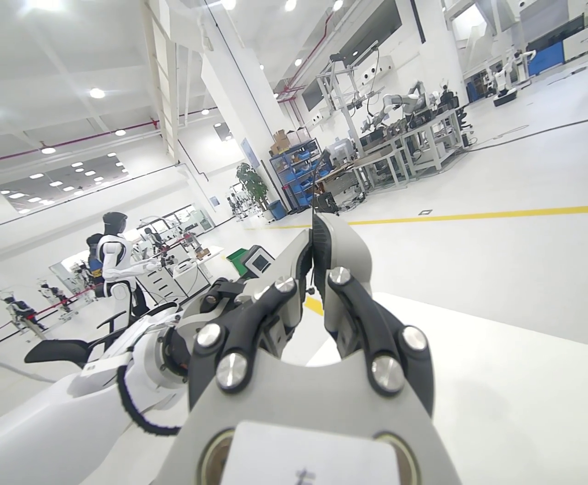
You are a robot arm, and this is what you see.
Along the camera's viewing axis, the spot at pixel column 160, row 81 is 5271mm out.
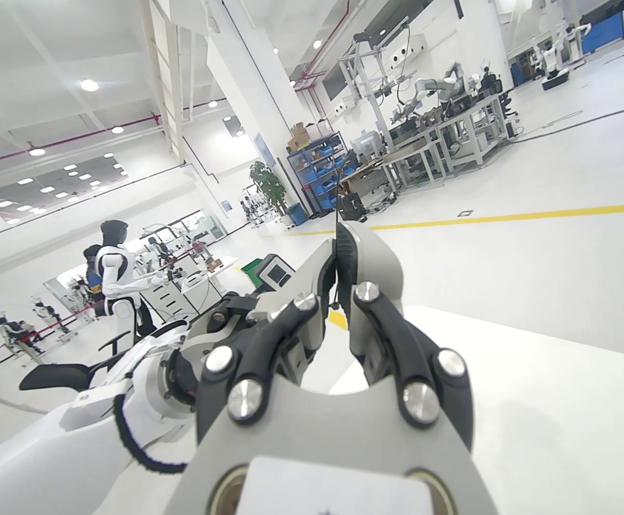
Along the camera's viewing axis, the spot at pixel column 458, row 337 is 420mm out.
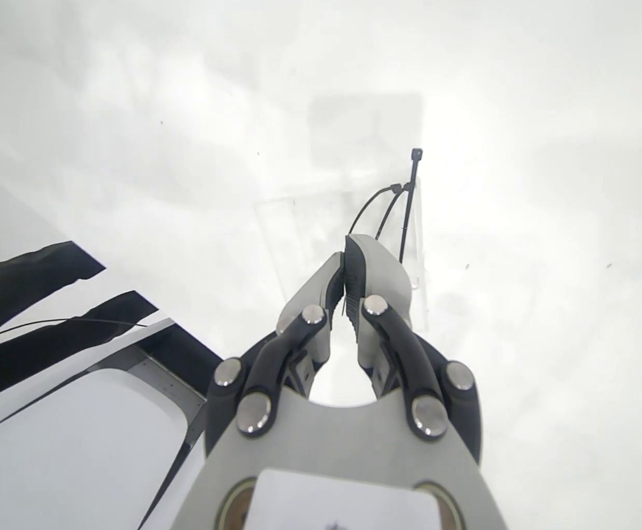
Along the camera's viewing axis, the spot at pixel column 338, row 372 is 240mm out.
